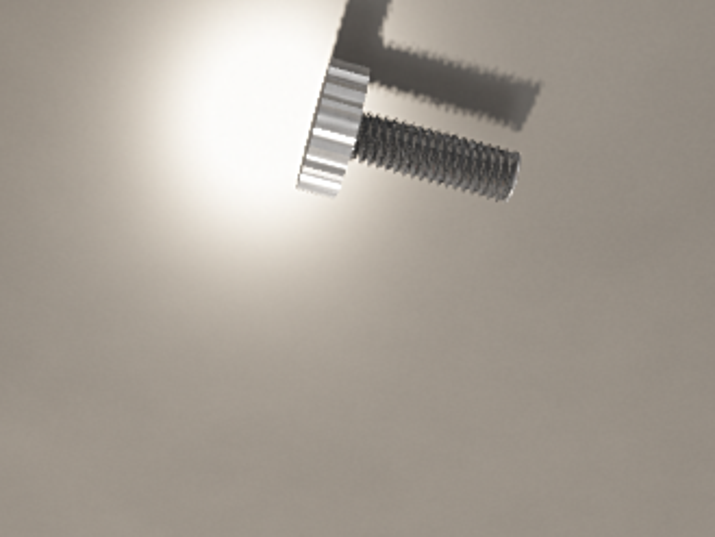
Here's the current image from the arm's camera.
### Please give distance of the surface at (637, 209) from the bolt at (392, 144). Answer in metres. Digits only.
0.055

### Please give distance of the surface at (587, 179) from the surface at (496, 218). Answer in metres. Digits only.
0.020

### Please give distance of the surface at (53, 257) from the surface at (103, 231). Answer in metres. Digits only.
0.014

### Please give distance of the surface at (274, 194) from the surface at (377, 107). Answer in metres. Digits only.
0.029

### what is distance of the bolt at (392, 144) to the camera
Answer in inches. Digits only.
8.1

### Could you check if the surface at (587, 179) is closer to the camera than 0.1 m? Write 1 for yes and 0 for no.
0

